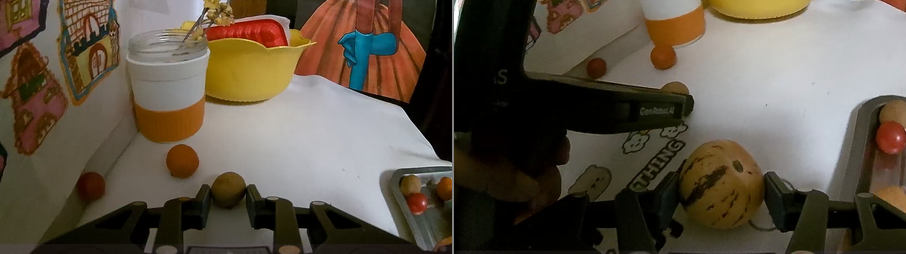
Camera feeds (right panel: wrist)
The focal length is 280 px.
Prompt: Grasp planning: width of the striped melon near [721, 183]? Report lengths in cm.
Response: 3.9 cm

